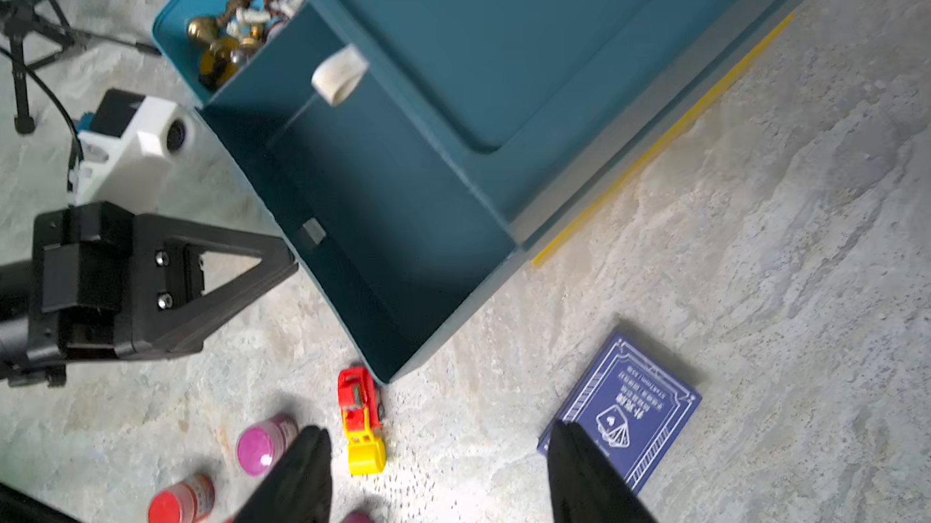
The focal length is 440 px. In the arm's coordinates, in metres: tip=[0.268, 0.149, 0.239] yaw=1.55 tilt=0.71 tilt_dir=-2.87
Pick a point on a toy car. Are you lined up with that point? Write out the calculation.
Toy car: pixel (357, 390)
Where the gripper would land if it went straight down: (508, 347)
Gap right in the image ~ -0.110 m
Gap up in the image ~ -0.031 m
Image right, in the arm's axes = (cos(yaw), sin(yaw)) = (cos(1.55), sin(1.55)) = (0.021, 1.000)
Image up, in the arm's axes = (-sin(yaw), cos(yaw)) = (-1.000, 0.021)
Move = gap right * image right + gap up * image up = -0.110 * (0.021, 1.000) + (-0.031) * (-1.000, 0.021) = (0.029, -0.111) m
Target = tip + move = (0.268, 0.149) + (0.029, -0.111) = (0.297, 0.038) m
Length of the move = sqrt(0.029**2 + (-0.111)**2) = 0.115 m
Lined up (within 0.02 m)? 0.115 >= 0.02, so no
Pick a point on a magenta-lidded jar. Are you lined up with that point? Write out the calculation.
Magenta-lidded jar: pixel (270, 436)
Where the gripper would land if it went straight down: (508, 347)
Gap right in the image ~ -0.172 m
Gap up in the image ~ -0.062 m
Image right, in the arm's axes = (cos(yaw), sin(yaw)) = (cos(1.55), sin(1.55)) = (0.021, 1.000)
Image up, in the arm's axes = (-sin(yaw), cos(yaw)) = (-1.000, 0.021)
Move = gap right * image right + gap up * image up = -0.172 * (0.021, 1.000) + (-0.062) * (-1.000, 0.021) = (0.058, -0.173) m
Target = tip + move = (0.268, 0.149) + (0.058, -0.173) = (0.326, -0.024) m
Length of the move = sqrt(0.058**2 + (-0.173)**2) = 0.182 m
Lined up (within 0.02 m)? 0.182 >= 0.02, so no
